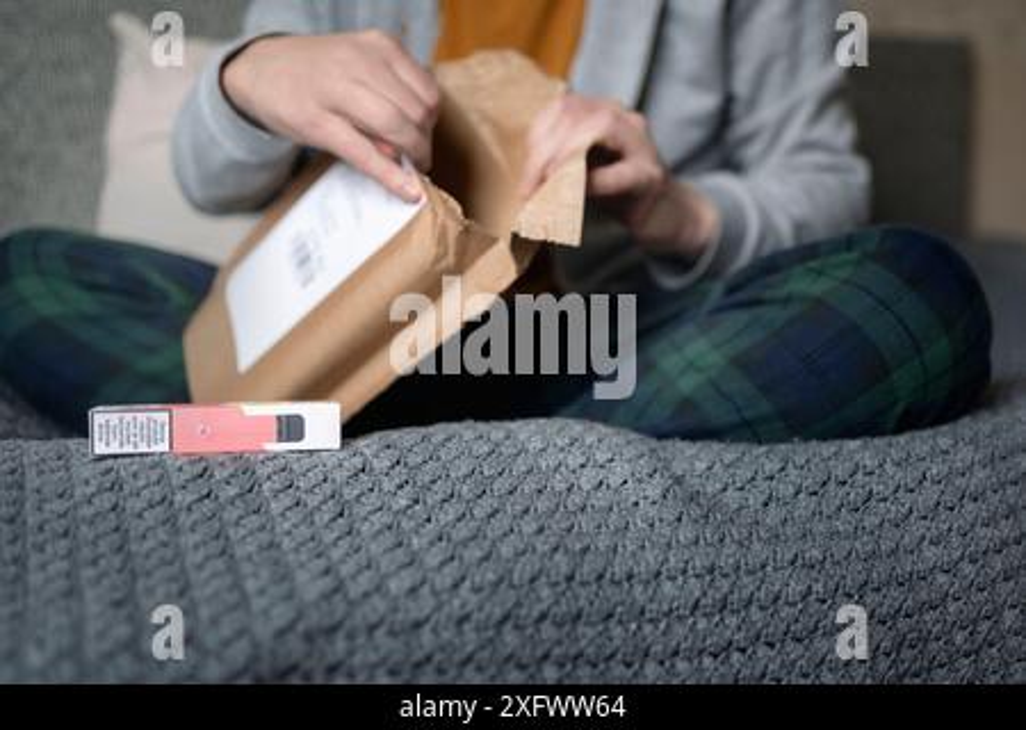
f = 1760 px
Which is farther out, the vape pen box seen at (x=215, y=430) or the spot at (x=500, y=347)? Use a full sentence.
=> Checking the vape pen box seen at (x=215, y=430) against the spot at (x=500, y=347), the farther from the camera turns out to be the spot at (x=500, y=347).
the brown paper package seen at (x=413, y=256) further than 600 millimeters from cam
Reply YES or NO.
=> YES
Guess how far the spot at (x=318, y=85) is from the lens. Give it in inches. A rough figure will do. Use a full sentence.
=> The depth of the spot at (x=318, y=85) is 42 inches.
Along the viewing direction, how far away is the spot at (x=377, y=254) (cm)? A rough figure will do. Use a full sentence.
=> The distance from the camera to the spot at (x=377, y=254) is 99 centimeters.
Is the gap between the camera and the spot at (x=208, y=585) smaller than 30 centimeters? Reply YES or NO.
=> NO
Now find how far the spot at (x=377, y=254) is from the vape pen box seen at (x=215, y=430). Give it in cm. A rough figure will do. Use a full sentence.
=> The straight-line distance between the vape pen box seen at (x=215, y=430) and the spot at (x=377, y=254) is 15 centimeters.
